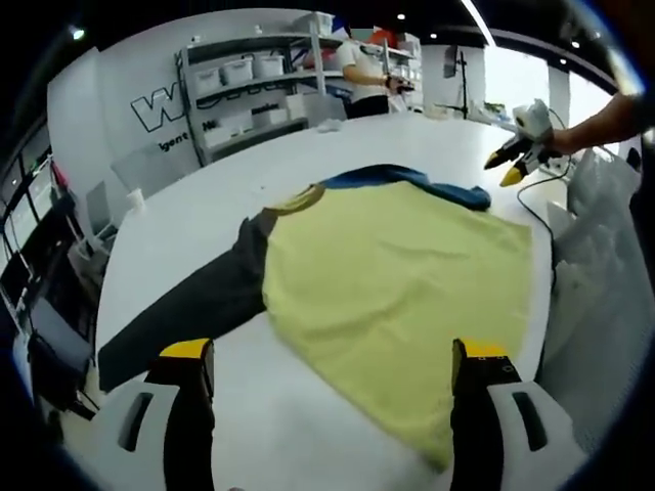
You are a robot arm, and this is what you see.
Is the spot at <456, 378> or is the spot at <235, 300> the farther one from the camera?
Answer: the spot at <235, 300>
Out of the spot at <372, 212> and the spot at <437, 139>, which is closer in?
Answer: the spot at <372, 212>
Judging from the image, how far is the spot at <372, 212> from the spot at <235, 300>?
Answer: approx. 24.2 cm
